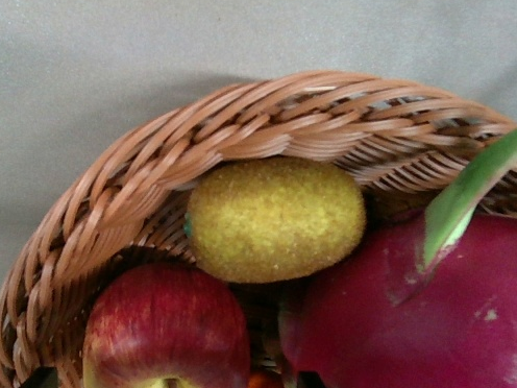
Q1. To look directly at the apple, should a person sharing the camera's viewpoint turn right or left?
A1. left

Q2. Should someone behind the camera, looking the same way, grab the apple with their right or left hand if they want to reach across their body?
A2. right

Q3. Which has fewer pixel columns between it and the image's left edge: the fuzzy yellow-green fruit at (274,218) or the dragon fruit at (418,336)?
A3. the fuzzy yellow-green fruit

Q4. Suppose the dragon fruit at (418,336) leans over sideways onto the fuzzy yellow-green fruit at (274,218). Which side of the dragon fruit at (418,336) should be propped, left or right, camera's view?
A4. left

